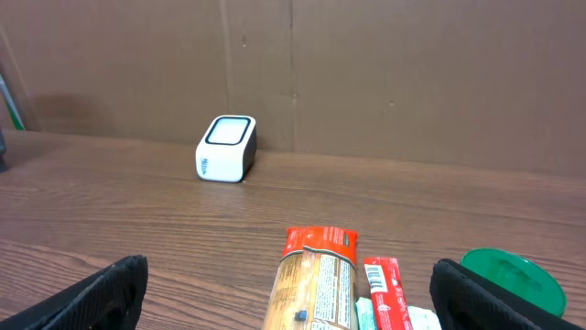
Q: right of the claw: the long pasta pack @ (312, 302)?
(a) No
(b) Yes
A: (b) Yes
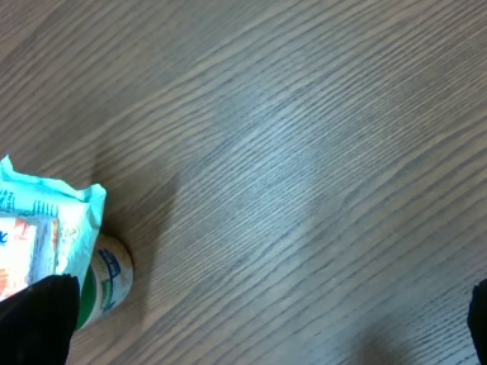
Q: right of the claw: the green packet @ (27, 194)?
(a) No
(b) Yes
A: (a) No
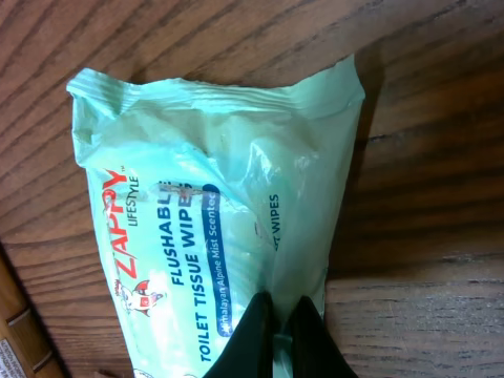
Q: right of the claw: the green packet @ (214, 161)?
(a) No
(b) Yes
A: (a) No
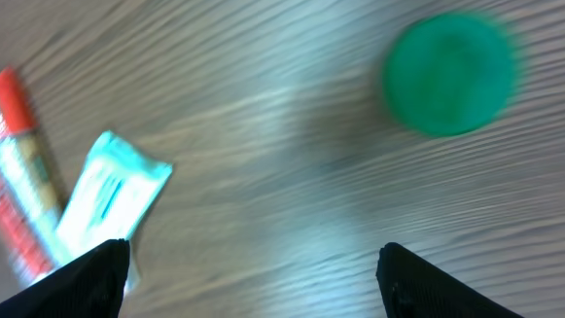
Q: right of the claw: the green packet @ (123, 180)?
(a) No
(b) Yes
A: (a) No
